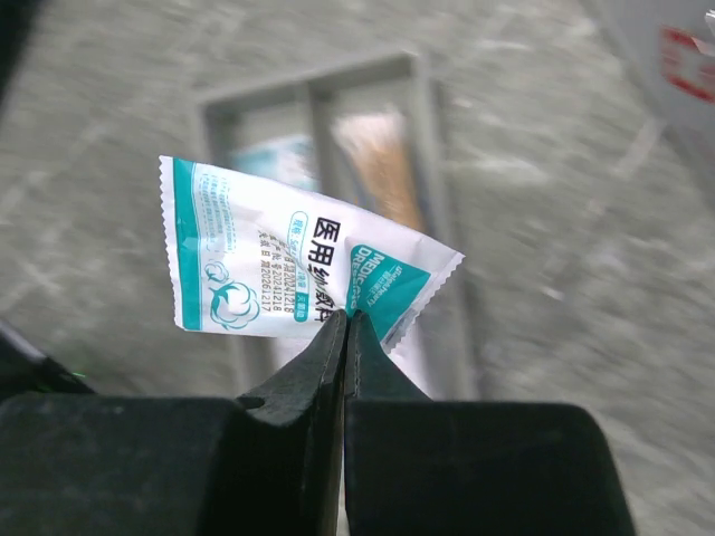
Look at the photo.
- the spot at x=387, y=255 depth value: 13.7 cm.
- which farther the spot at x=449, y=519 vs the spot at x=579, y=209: The spot at x=579, y=209.
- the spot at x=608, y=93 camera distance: 25.1 cm.
